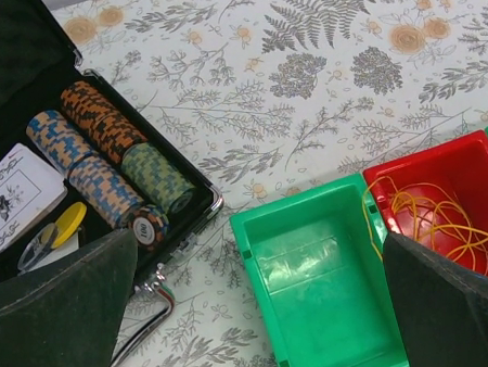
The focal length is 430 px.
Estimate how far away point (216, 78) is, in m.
0.481
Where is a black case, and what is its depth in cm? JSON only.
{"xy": [1, 61], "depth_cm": 39.5}
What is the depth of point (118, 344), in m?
0.395
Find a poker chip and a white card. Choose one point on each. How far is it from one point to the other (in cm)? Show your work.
Poker chip: pixel (148, 167), depth ≈ 39.8 cm
White card: pixel (23, 189), depth ≈ 41.0 cm
Gap across the image ≈ 12.7 cm
Depth gap = 41.0 - 39.8 = 1.2 cm
Total distance = √(gap across the image² + depth gap²) = √(12.7² + 1.2²) = 12.8 cm
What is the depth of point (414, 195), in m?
0.434
